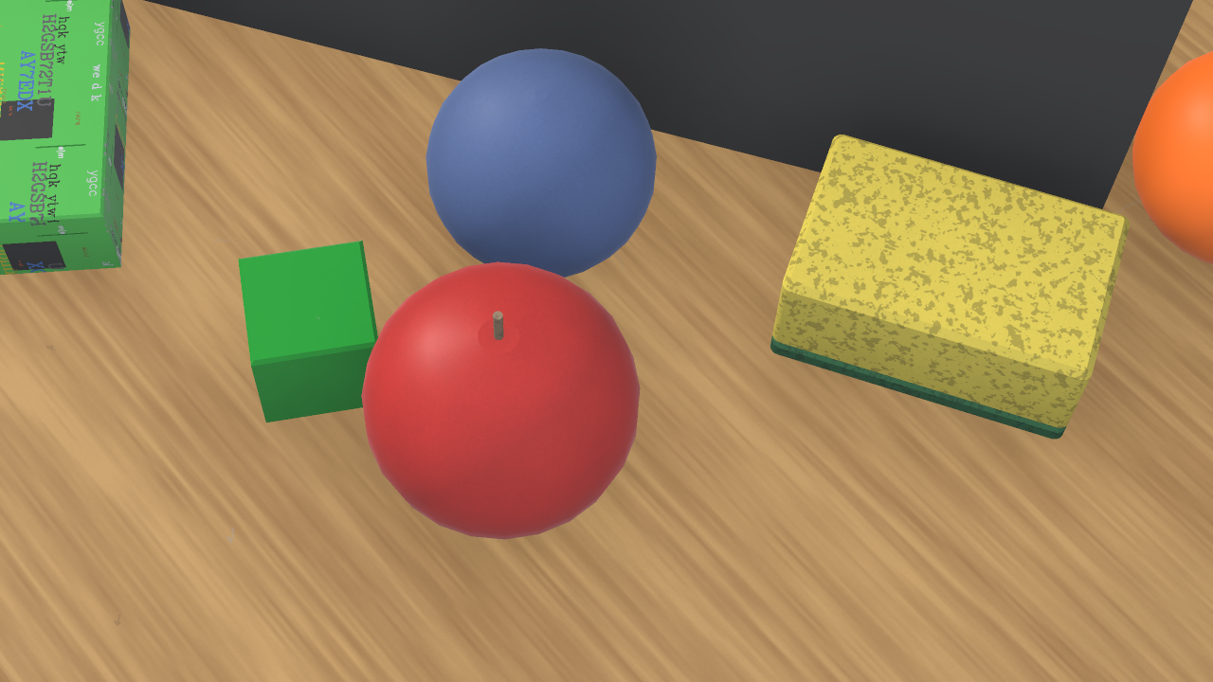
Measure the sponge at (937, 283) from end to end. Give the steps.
Physical size ≈ 8.8 cm
Edges: (796, 242), (1102, 331)
Apparent size = √((1102 − 796)² + (331 − 242)²) = 319 px
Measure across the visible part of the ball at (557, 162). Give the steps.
Physical size ≈ 6.5 cm
Edges: (429, 140), (654, 180)
Apparent size = √((654 − 429)² + (180 − 140)²) = 229 px
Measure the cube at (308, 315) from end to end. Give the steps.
Physical size ≈ 4.7 cm
Edges: (299, 250), (323, 413)
Apparent size = √((323 − 299)² + (413 − 250)²) = 165 px
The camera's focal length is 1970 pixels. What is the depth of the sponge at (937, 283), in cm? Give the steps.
Depth = focal length × physical size / apparent size = 1970 × 8.8 / 319 = 54.3 cm
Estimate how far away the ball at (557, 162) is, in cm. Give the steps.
Depth = focal length × physical size / apparent size = 1970 × 6.5 / 229 = 55.9 cm
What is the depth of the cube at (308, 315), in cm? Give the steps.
Depth = focal length × physical size / apparent size = 1970 × 4.7 / 165 = 56.1 cm
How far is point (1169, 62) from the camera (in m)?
0.640
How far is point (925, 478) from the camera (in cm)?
56.1
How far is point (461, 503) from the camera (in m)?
0.507
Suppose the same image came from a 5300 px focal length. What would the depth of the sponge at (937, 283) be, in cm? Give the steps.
Depth = focal length × physical size / apparent size = 5300 × 8.8 / 319 = 146.2 cm
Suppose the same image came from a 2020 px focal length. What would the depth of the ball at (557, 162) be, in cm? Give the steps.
Depth = focal length × physical size / apparent size = 2020 × 6.5 / 229 = 57.3 cm
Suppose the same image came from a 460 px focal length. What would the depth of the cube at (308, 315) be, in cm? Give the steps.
Depth = focal length × physical size / apparent size = 460 × 4.7 / 165 = 13.1 cm
